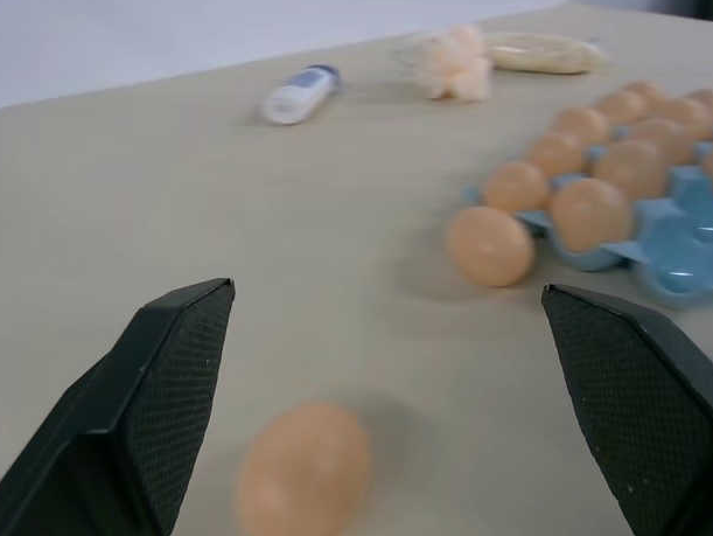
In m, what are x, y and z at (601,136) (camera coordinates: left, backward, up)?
(-0.162, -0.302, 0.088)

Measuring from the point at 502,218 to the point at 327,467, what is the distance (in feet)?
0.498

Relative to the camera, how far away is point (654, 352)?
67 millimetres

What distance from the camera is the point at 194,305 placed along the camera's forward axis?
0.080m

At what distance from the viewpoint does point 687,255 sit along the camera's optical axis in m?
0.220

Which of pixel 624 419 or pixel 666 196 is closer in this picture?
pixel 624 419

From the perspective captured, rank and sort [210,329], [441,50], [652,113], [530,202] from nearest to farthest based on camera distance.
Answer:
1. [210,329]
2. [530,202]
3. [652,113]
4. [441,50]

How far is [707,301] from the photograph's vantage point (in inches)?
7.98

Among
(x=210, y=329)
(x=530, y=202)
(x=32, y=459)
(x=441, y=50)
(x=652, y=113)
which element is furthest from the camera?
(x=441, y=50)

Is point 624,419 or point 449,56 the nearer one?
point 624,419

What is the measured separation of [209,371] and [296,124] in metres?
0.404

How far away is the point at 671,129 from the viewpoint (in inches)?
10.91

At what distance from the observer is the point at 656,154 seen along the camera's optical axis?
0.249 metres

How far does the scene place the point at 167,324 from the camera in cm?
7.1

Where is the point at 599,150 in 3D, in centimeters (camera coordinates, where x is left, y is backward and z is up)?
(-14.8, -27.8, 7.2)

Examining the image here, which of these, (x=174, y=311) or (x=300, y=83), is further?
(x=300, y=83)

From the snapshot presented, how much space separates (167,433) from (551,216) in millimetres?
218

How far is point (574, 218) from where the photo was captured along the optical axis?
22.4 centimetres

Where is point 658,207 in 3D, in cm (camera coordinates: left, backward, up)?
(-15.1, -22.8, 3.0)

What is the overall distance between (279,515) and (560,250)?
0.185 metres

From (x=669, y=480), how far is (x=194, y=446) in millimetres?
73

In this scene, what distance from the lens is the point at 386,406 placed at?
0.576ft
